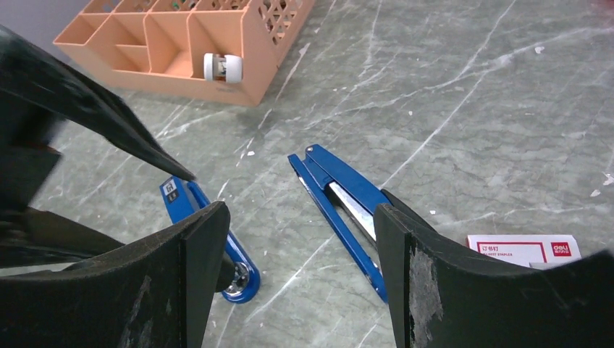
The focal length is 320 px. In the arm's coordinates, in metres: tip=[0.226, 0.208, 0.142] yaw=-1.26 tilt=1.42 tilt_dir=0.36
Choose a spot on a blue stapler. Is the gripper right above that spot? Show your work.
Blue stapler: pixel (329, 177)
Going straight down, the gripper lands at: (353, 275)
Gap right in the picture ≈ -0.012 m
Gap up in the picture ≈ 0.081 m
Picture right, in the arm's axes = (cos(yaw), sin(yaw)) = (cos(-1.26), sin(-1.26)) = (0.306, -0.952)
Picture up, in the arm's axes = (-sin(yaw), cos(yaw)) = (0.952, 0.306)
Move = gap right · picture right + gap up · picture up = -0.012 · (0.306, -0.952) + 0.081 · (0.952, 0.306) = (0.073, 0.036) m
Goal = tip + move = (0.226, 0.208) + (0.073, 0.036) = (0.299, 0.244) m
Distance to move = √(0.073² + 0.036²) = 0.081 m
Lined up (within 0.02 m)? 0.081 ≥ 0.02, so no
